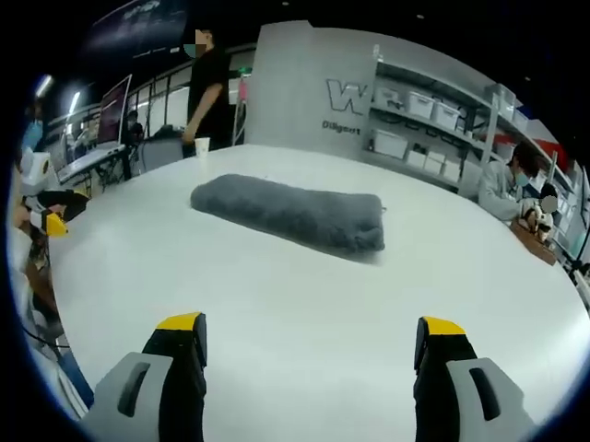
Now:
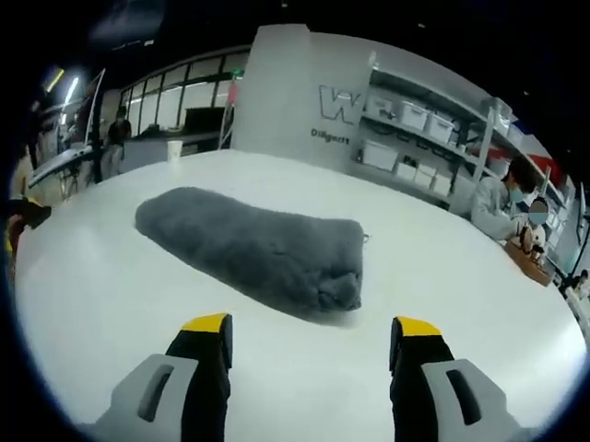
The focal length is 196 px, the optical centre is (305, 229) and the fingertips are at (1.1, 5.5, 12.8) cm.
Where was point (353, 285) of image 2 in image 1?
[379, 234]
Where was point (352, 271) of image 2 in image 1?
[377, 226]
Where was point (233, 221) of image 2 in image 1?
[281, 196]
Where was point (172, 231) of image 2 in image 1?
[234, 205]
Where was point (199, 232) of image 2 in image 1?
[257, 204]
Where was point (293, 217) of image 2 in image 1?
[324, 194]
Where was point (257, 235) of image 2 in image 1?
[303, 204]
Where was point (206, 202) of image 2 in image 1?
[254, 184]
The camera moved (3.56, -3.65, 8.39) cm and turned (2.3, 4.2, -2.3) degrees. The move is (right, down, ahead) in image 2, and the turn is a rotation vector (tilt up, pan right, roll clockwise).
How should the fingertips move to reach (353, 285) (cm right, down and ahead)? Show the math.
Same point in image 1: (379, 234)
Lens distortion: small
Without the rotation = (379, 234) rotated by (-2.3, -4.2, 2.3) degrees = (363, 244)
Parallax in y = 244 - 285 = -41 px
Pixels from centre = 244 - 229 = 15 px
Depth = (focal length * move down - pixels from centre * move ahead) / parallax = (196 * (-3.65) - 15 * 8.39) / (-41) = (-715.4 - 125.85) / (-41) = -841.25 / (-41) = 20.5 cm
Right of the camera ≈ 5.3 cm
Down from the camera ≈ 6.2 cm
From the fingertips = (right, down, depth) - fingertips = (5.3, 6.2, 20.5) - (1.1, 5.5, 12.8) = (4.2, 0.7, 7.7) cm
Between the fingers? no
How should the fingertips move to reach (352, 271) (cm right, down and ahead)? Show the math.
Same point in image 1: (377, 226)
Lens distortion: small
Without the rotation = (377, 226) rotated by (-2.3, -4.2, 2.3) degrees = (361, 236)
Parallax in y = 236 - 271 = -35 px
Pixels from centre = 236 - 229 = 7 px
Depth = (focal length * move down - pixels from centre * move ahead) / parallax = (196 * (-3.65) - 7 * 8.39) / (-35) = (-715.4 - 58.73) / (-35) = -774.13 / (-35) = 22.1 cm
Right of the camera ≈ 5.5 cm
Down from the camera ≈ 4.9 cm
From the fingertips = (right, down, depth) - fingertips = (5.5, 4.9, 22.1) - (1.1, 5.5, 12.8) = (4.4, -0.6, 9.3) cm
Between the fingers? no
